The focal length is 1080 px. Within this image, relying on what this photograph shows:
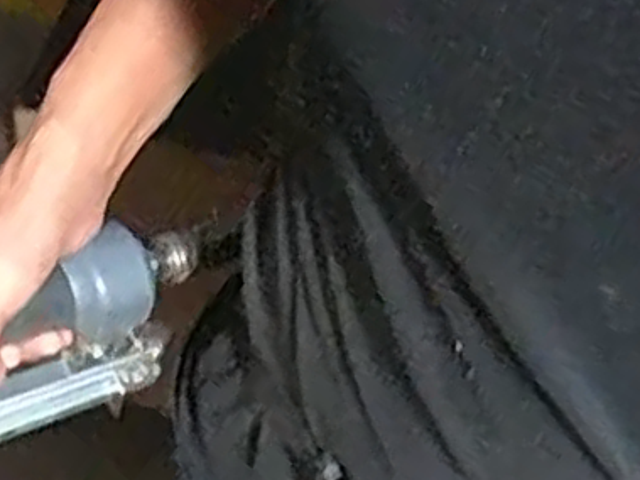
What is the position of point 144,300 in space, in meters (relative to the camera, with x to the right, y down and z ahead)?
(-0.089, 0.030, 0.542)

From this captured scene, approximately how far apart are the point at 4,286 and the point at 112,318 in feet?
0.249

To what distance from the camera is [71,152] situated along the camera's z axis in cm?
47.8

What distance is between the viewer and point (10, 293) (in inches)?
18.66

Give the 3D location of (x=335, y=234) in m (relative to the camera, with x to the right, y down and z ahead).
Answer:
(0.004, -0.002, 0.369)

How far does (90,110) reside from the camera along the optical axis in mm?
479

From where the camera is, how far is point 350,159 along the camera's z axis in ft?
1.086

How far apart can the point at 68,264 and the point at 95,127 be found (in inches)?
2.84

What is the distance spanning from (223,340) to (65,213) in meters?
0.106

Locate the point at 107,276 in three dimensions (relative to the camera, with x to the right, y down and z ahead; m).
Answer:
(-0.104, 0.018, 0.522)

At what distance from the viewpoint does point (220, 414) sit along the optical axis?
1.805 ft

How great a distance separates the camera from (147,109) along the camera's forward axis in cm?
49.5

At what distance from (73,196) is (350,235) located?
0.178m

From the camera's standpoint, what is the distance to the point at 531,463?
35.3 cm

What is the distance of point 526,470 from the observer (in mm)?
356

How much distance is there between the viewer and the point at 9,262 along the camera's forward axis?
47.1 cm
